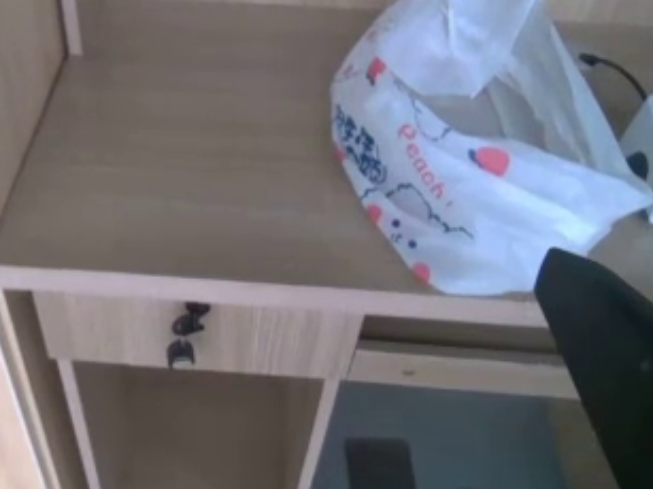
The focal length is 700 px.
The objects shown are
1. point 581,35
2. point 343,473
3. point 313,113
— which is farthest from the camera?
point 343,473

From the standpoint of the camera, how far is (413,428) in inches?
44.42

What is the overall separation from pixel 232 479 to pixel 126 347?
1.384ft

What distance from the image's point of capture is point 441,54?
69.5 cm

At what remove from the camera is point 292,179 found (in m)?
0.598

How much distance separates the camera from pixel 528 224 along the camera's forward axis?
506 mm

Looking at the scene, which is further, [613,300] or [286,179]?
[286,179]

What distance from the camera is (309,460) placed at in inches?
29.26

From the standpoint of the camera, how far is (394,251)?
556mm

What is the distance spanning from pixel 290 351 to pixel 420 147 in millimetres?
193

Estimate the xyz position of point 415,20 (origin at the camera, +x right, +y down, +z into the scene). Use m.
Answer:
(0.076, -0.198, 0.672)

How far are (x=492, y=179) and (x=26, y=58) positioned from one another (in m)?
0.374

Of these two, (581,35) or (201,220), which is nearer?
(201,220)

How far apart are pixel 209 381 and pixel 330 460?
22.9 centimetres

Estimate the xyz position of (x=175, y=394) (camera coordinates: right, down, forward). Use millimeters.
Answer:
(-218, 219, 981)

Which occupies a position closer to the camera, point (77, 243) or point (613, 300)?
point (613, 300)

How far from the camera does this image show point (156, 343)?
56.2 centimetres

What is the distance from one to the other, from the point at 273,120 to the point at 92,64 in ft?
0.618

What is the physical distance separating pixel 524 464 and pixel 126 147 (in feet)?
2.722

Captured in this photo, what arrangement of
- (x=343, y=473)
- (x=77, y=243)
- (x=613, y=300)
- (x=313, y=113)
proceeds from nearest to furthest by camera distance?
1. (x=613, y=300)
2. (x=77, y=243)
3. (x=313, y=113)
4. (x=343, y=473)

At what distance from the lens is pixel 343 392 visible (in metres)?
1.158

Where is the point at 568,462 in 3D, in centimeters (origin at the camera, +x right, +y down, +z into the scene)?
(36.3, 33.6, 112.2)

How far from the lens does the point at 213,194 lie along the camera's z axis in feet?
1.870
